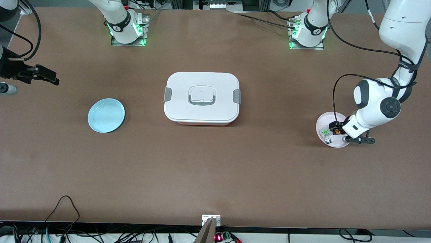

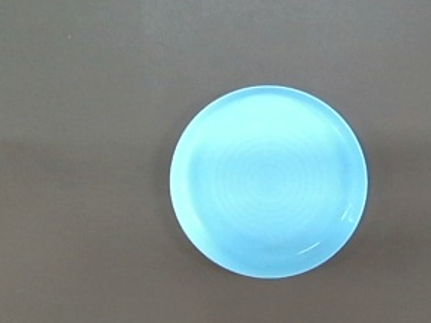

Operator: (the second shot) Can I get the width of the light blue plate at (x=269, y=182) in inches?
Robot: 7.3 inches.
